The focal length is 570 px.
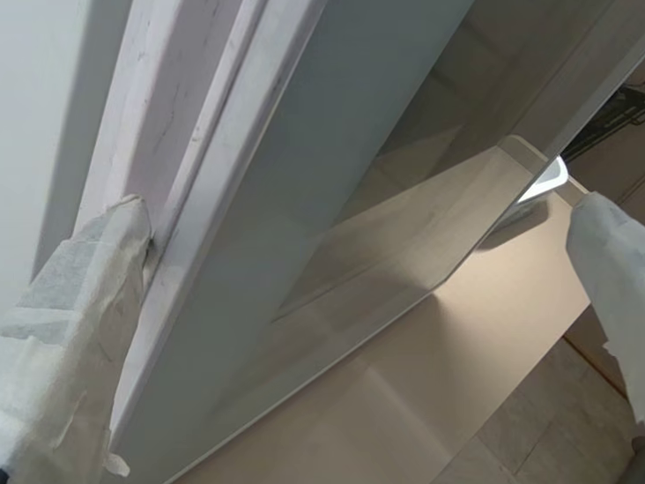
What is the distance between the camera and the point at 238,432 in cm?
33.9

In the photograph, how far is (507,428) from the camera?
174.7 cm

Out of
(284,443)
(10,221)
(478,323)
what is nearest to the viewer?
(10,221)

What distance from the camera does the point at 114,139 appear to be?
0.13 metres

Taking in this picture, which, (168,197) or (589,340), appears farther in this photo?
(589,340)

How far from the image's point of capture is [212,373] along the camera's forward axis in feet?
0.70

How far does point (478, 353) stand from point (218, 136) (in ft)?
1.43

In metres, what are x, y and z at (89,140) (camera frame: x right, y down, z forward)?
(-0.055, -0.024, 0.135)

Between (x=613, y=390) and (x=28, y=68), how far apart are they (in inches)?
92.50

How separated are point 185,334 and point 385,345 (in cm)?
31.4

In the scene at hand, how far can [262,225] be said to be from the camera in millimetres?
157

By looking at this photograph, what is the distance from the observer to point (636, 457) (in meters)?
1.89

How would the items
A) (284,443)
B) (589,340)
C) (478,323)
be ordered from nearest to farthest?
1. (284,443)
2. (478,323)
3. (589,340)

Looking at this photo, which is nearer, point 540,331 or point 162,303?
point 162,303

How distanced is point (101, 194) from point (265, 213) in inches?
1.62

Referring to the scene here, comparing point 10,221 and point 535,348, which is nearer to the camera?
point 10,221

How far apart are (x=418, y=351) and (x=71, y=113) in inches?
15.45

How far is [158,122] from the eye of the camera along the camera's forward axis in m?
0.12

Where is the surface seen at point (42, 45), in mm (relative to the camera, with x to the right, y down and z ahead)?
(-62, -44, 128)

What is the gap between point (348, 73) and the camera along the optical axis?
0.14 m

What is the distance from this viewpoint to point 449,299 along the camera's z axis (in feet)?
1.80

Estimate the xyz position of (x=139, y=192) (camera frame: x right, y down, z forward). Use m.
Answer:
(-0.043, -0.012, 0.134)

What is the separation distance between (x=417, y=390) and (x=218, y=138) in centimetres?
36.1
